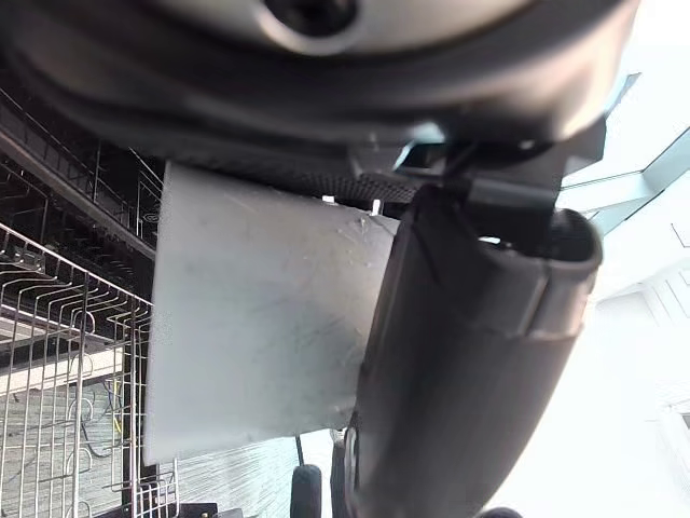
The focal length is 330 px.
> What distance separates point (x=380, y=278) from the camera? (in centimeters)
Somewhere near 9.2 cm.
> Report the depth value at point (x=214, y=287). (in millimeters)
Close to 78 mm.
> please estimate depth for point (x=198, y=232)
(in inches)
It's 3.0 in away.
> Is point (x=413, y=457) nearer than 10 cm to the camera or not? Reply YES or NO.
YES
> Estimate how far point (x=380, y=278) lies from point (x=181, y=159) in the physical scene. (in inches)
I get 2.2 in.
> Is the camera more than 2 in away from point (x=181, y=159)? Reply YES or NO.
YES
